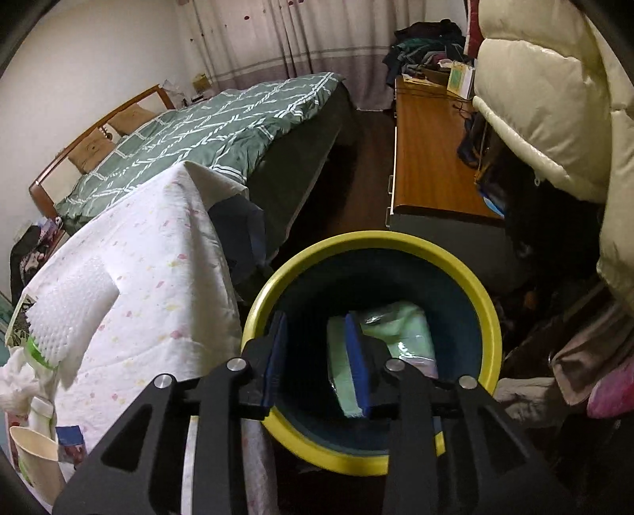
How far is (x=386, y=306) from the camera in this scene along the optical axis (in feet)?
0.961

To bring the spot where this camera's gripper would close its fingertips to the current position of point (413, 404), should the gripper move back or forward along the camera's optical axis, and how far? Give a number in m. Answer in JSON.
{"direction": "back", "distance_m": 0.072}

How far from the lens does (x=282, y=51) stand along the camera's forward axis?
76.48 inches

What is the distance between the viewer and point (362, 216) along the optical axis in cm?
134.4

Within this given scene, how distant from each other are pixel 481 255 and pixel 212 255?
53.8cm

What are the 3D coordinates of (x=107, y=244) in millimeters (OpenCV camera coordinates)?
(-318, -23, 274)

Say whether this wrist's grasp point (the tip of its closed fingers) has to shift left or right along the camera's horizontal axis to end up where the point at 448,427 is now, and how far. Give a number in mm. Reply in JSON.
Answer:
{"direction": "right", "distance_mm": 42}

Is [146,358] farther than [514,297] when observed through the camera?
No

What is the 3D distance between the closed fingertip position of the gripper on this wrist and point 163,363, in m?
0.129

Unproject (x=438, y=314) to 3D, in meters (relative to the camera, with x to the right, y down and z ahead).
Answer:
(0.143, 0.064, 0.251)

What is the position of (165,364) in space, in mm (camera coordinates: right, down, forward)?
(-115, 81, 150)

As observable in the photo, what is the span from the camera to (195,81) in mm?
2337

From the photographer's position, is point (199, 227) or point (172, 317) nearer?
point (172, 317)

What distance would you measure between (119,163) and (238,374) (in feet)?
7.056

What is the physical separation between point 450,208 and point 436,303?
27.8 cm

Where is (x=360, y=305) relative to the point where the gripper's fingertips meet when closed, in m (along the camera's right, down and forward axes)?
(0.058, 0.022, 0.176)

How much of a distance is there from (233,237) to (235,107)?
1.264m

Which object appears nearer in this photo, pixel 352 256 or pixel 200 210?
pixel 352 256

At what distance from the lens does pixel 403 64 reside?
1301 millimetres

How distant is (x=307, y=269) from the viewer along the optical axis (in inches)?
10.29

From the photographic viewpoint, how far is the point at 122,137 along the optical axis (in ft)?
5.238

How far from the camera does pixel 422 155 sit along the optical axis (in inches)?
22.70

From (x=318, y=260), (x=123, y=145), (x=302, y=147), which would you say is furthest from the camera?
(x=123, y=145)

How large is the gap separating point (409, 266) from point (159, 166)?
1.170 metres

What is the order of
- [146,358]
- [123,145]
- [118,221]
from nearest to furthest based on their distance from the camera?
[146,358] < [118,221] < [123,145]

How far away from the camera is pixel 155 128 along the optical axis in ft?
5.420

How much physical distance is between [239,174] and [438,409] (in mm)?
750
